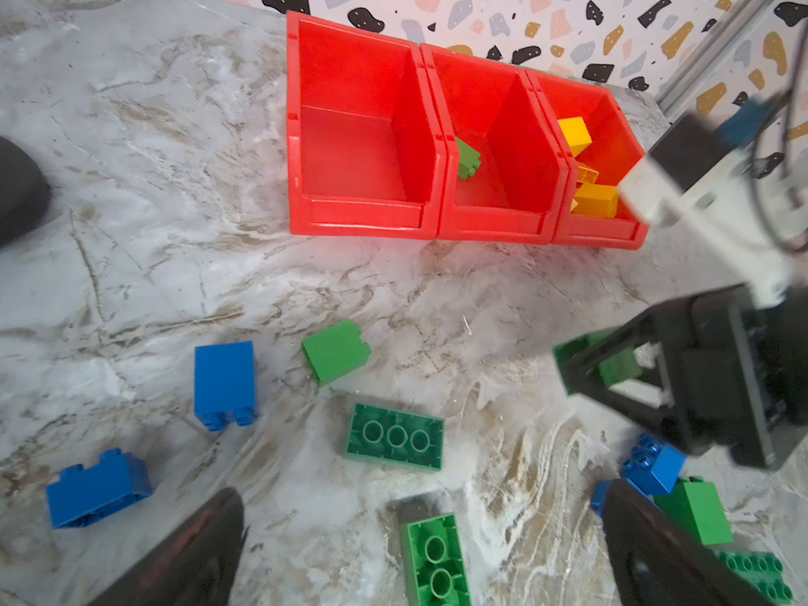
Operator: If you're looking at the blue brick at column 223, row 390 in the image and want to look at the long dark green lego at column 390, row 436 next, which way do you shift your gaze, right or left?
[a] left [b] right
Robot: b
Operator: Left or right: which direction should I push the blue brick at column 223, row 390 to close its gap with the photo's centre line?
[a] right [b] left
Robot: a
